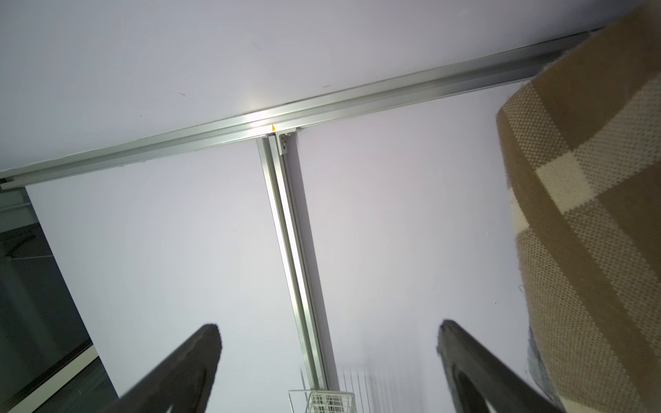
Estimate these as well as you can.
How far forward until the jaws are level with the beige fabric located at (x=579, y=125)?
about 4 inches
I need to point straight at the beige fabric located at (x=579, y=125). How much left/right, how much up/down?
right by 6 inches, up by 2 inches
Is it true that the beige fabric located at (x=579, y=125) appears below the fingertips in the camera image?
no
